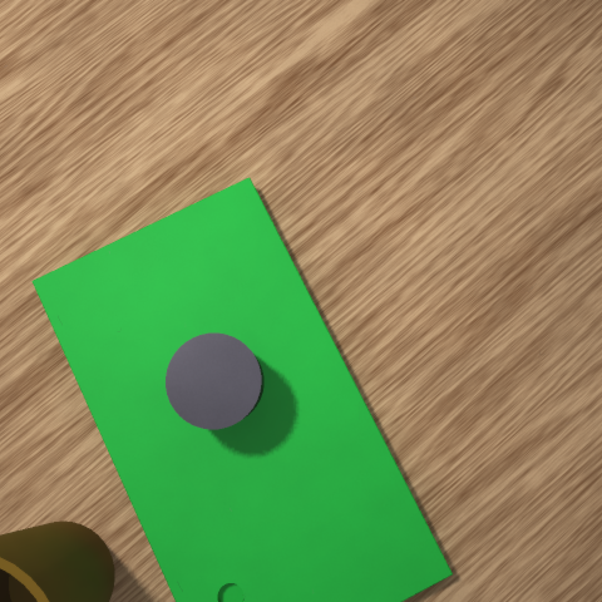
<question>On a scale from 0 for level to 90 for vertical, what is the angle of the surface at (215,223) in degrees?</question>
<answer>0</answer>
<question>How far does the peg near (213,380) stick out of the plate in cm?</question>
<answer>4</answer>
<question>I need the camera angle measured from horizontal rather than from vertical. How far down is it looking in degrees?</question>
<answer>82</answer>
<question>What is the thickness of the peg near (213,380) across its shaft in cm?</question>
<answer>4</answer>
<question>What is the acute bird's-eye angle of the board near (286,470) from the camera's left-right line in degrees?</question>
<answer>63</answer>
